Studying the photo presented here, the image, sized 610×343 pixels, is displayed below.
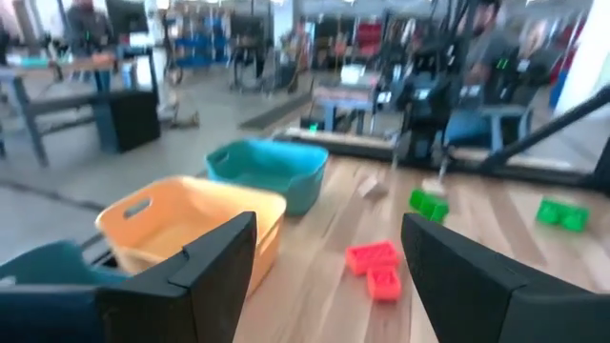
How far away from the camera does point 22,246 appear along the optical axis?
173.6 cm

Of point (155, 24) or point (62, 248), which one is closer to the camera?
point (62, 248)

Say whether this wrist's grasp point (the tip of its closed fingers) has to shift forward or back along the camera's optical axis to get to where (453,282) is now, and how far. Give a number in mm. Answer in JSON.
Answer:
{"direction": "back", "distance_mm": 32}

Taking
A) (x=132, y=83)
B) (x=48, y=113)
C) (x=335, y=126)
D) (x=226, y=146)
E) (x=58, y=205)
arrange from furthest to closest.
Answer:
1. (x=132, y=83)
2. (x=48, y=113)
3. (x=58, y=205)
4. (x=335, y=126)
5. (x=226, y=146)

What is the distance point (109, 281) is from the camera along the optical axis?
0.323 m

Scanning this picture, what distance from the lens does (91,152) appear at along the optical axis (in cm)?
310.6

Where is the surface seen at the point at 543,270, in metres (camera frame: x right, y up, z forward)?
(0.318, -0.129, 0.410)

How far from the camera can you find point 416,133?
708 millimetres

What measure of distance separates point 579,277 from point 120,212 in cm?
60.0

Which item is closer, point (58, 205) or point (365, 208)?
point (365, 208)

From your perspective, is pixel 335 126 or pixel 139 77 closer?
pixel 335 126

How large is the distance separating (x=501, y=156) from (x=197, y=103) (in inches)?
173.03

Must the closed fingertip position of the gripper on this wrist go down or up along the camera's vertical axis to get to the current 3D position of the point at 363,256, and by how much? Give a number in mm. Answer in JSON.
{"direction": "down", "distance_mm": 89}

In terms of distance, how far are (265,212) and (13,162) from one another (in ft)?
11.880

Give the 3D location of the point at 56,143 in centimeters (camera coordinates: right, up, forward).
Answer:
(-273.1, 33.8, 332.5)

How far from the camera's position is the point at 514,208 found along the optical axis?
56.2 cm

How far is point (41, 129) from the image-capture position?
3.418 meters

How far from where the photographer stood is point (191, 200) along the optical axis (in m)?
0.471

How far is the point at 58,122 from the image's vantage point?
356.1 centimetres

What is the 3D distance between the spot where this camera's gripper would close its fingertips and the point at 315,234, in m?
0.374

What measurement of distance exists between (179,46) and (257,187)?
4.623 metres

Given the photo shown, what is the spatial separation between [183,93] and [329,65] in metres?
2.259

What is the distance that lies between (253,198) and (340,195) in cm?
21.3

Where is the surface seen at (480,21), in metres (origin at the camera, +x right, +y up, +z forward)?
(0.308, 0.271, 0.542)

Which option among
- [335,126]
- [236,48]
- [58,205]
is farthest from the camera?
[236,48]

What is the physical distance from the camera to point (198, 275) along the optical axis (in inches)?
2.45

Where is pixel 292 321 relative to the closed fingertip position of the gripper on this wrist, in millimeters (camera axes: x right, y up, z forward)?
(-26, -139, 221)
